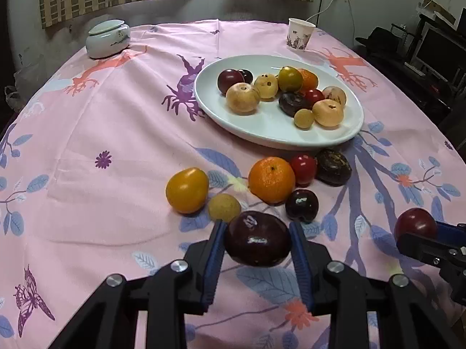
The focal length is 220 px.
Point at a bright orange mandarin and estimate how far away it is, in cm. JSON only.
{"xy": [271, 176], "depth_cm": 20.1}
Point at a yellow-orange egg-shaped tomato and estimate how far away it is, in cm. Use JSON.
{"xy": [187, 187], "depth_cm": 18.2}
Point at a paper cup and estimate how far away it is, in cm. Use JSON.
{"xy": [301, 30], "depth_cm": 46.9}
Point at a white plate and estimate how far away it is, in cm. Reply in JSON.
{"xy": [267, 125], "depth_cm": 28.6}
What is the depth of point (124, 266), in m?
0.152
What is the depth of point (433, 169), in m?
0.278
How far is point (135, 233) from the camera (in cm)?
17.4
